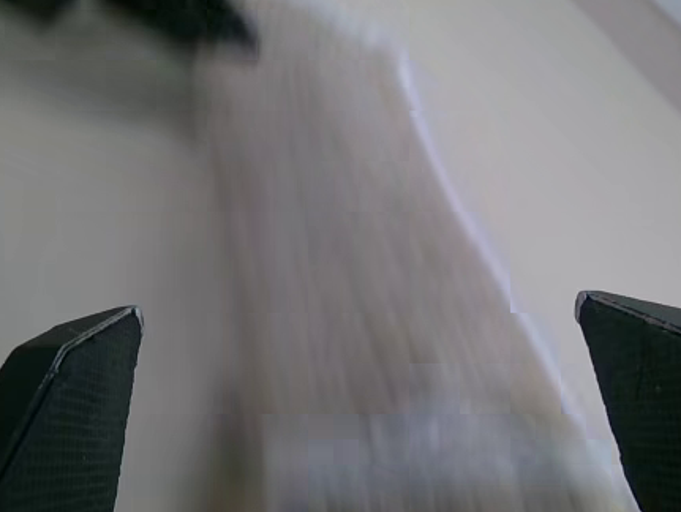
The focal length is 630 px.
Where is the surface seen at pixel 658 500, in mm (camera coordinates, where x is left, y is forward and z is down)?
(-42, 83, 32)

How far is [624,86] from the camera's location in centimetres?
50.5

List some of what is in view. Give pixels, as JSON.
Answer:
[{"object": "towel", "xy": [356, 304]}]

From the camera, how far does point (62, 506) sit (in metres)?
0.068

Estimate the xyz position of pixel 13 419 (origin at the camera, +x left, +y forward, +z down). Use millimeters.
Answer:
(34, 62, 17)

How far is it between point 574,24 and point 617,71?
0.077 meters

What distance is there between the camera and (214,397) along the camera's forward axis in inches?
6.16

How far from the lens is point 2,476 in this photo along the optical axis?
57 mm

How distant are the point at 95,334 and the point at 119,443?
0.018m

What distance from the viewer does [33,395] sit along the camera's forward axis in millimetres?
65

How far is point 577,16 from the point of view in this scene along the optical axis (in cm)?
58.9

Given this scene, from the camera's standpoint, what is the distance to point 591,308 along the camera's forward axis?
4.09 inches

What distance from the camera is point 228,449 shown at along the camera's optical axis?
0.147 m
